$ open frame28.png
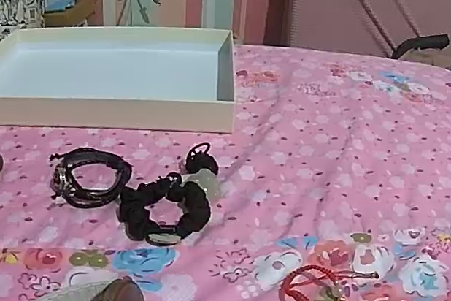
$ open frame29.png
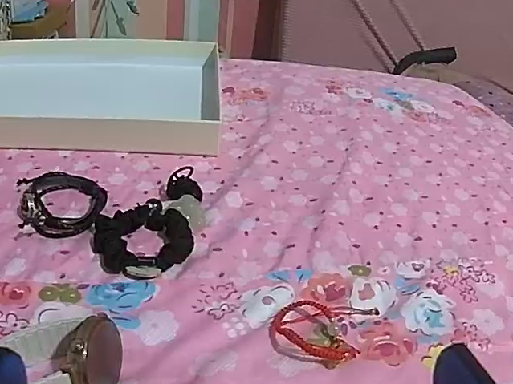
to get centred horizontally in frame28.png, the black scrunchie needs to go right.
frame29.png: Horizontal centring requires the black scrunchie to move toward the right.
